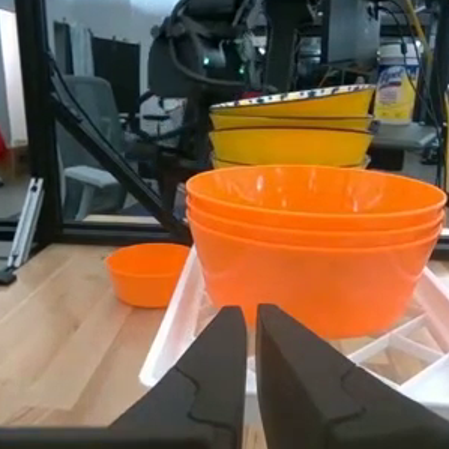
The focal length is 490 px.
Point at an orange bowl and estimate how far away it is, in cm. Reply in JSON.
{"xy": [344, 289], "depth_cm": 18.6}
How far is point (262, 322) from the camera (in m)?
0.095
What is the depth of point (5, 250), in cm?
83.5
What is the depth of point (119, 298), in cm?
59.6
